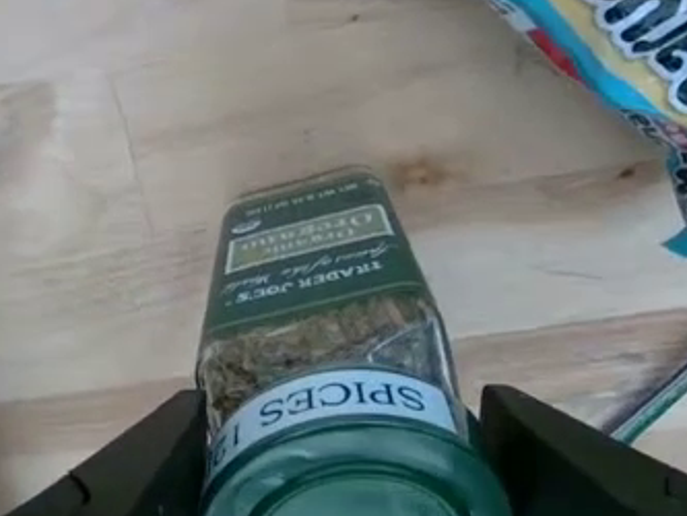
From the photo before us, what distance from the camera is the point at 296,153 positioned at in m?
0.176

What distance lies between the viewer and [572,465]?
7.8 cm

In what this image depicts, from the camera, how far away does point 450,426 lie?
0.283 feet

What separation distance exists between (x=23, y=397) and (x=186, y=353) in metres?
0.056

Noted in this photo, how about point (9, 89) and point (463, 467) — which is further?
point (9, 89)

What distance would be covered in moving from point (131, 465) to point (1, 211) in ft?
0.427

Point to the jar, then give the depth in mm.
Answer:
(333, 430), 81 mm

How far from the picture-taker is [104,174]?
6.90 inches

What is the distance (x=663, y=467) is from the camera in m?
0.078

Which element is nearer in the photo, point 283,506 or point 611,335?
point 283,506

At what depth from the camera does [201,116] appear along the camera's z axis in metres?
0.171

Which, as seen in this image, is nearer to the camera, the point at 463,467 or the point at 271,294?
the point at 463,467

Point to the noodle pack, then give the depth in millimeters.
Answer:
(685, 40), 131 millimeters

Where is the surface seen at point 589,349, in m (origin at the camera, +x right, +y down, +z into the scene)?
(0.073, 0.028, 0.207)

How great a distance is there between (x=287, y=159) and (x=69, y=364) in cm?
9.4

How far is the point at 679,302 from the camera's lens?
0.202 m

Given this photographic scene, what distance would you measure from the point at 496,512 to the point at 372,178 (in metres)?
0.093

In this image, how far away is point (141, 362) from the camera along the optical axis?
20.0 cm

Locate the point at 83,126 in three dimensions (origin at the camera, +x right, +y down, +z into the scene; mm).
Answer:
(-68, -34, 170)
